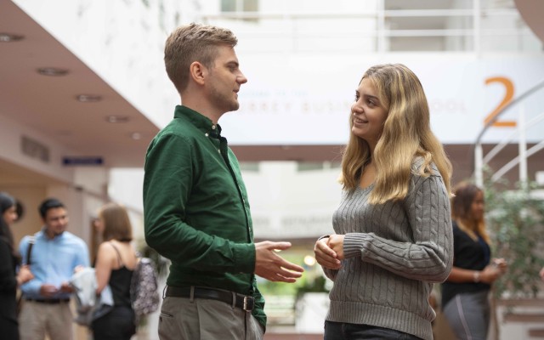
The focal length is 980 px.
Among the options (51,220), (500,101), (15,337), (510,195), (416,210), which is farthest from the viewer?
(500,101)

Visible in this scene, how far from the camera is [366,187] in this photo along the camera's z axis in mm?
3264

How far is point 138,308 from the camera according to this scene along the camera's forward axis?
6980mm

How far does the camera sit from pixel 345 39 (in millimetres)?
22000

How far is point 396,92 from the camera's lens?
321 centimetres

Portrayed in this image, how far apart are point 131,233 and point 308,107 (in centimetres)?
744

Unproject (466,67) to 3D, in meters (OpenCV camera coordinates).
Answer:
(2.83, -1.49, 14.24)

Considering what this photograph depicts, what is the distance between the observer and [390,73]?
10.6ft

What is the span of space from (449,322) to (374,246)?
362 centimetres

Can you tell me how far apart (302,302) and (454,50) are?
611 centimetres

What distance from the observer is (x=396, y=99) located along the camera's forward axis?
3.20m

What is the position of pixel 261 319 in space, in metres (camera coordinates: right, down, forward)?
(-0.03, 0.48, 3.15)

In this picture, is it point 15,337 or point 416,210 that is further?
point 15,337

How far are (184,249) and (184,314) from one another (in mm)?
238

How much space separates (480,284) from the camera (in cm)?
636

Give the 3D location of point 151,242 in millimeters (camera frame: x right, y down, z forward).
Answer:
(-349, 211, 2840)

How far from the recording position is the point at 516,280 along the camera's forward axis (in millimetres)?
11078

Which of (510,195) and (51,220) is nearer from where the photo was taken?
(51,220)

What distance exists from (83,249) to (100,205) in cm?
879

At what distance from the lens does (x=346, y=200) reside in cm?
332

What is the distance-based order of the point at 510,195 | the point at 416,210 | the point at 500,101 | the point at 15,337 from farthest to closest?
the point at 500,101 → the point at 510,195 → the point at 15,337 → the point at 416,210

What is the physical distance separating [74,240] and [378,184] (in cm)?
640
